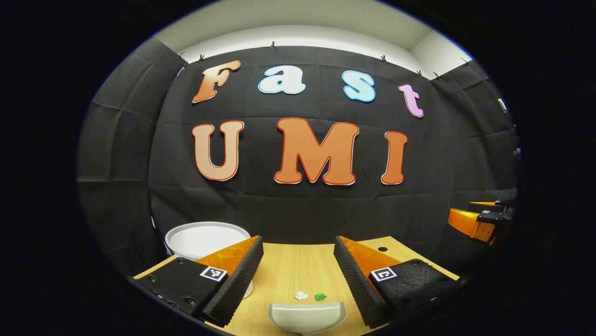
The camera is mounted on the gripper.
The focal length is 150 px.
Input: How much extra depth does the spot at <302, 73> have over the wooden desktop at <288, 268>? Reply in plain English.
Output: Depth difference is 0.136m.
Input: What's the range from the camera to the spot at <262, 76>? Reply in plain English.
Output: Around 0.520m.
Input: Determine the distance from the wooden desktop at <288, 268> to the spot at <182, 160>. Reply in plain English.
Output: About 0.636m, straight-line.
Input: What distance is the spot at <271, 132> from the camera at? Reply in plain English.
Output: 0.510m or so.
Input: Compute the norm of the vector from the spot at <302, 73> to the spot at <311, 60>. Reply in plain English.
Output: Somewhere around 0.126m.
